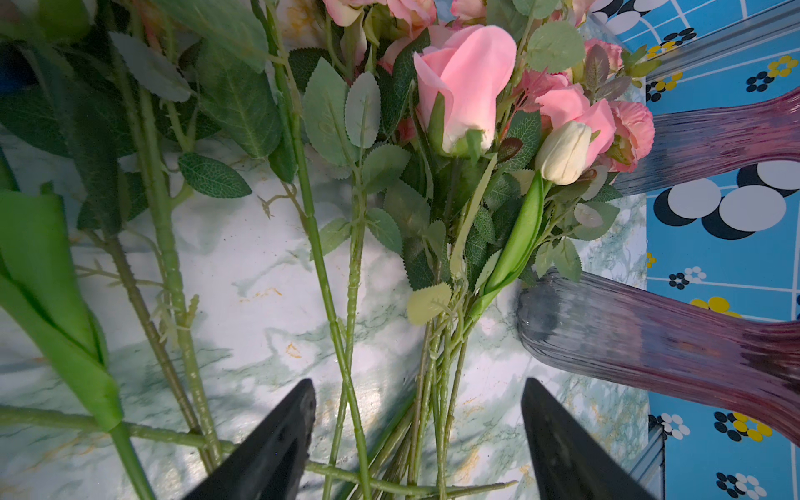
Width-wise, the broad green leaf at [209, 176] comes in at 1.8 centimetres.
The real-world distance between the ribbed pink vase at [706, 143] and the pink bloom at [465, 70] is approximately 36.5 centimetres.
